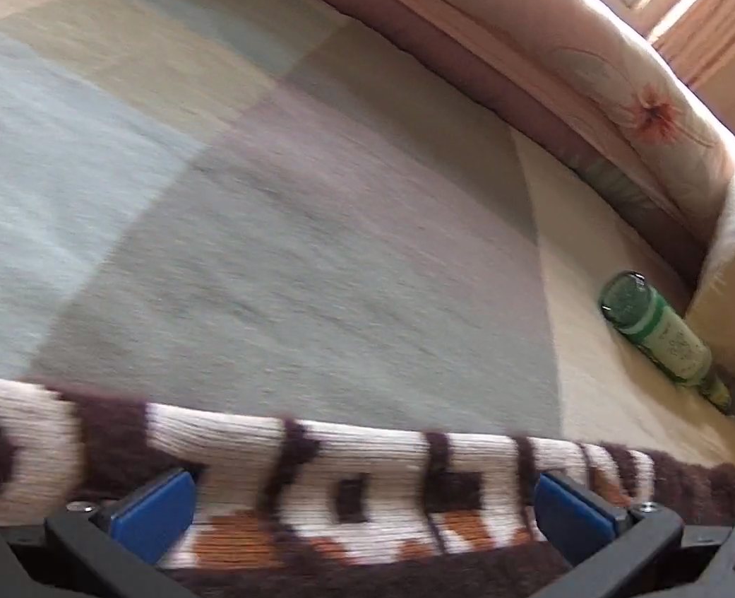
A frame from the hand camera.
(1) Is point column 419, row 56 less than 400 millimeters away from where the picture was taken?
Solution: No
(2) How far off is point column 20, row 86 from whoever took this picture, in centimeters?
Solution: I'd estimate 22.7 centimeters.
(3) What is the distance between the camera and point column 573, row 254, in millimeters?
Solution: It's roughly 486 millimeters from the lens.
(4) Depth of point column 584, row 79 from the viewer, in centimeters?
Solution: Depth: 58.9 centimeters.
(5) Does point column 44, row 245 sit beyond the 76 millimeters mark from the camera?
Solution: Yes
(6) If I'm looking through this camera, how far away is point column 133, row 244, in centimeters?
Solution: Estimated at 20.8 centimeters.
